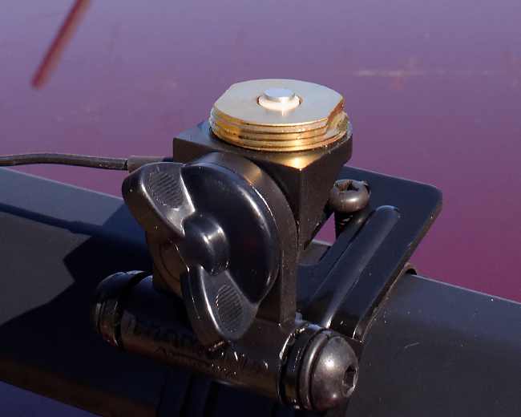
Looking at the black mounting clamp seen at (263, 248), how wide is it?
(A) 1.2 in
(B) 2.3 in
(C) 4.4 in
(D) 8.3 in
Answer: B
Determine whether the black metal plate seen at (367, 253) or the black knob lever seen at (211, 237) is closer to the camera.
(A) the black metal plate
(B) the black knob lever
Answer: B
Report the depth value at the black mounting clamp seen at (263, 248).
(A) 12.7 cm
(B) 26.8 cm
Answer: B
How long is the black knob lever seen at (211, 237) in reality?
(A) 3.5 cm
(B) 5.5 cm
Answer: A
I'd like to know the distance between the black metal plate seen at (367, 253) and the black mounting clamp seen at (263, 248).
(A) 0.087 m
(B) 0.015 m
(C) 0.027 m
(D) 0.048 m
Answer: D
